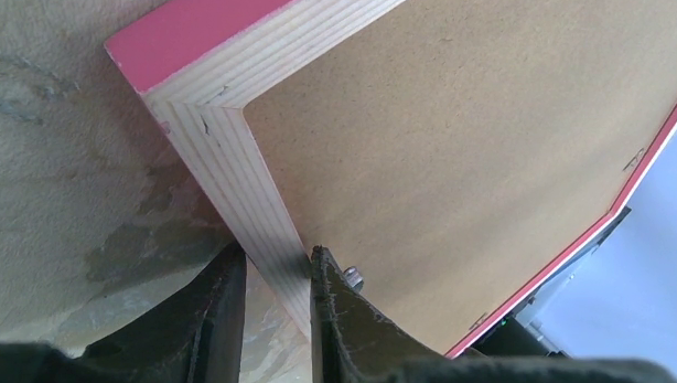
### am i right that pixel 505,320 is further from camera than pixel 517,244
Yes.

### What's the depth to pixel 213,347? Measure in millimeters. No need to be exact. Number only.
72

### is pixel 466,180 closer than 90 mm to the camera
No.

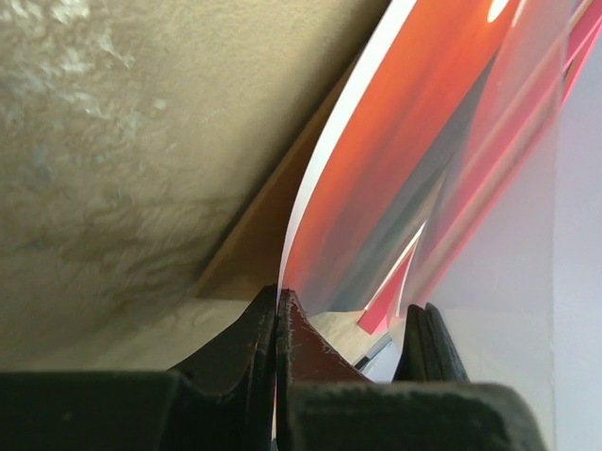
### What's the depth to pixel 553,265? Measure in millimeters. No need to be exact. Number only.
702

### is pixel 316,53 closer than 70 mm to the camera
No.

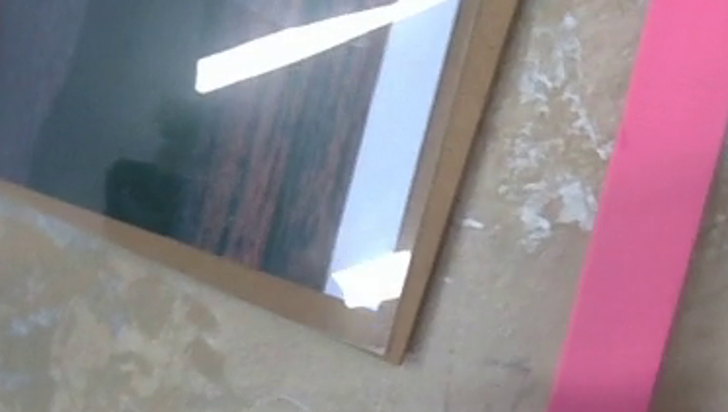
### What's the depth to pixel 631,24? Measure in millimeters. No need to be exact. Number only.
193

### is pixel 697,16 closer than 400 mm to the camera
Yes.

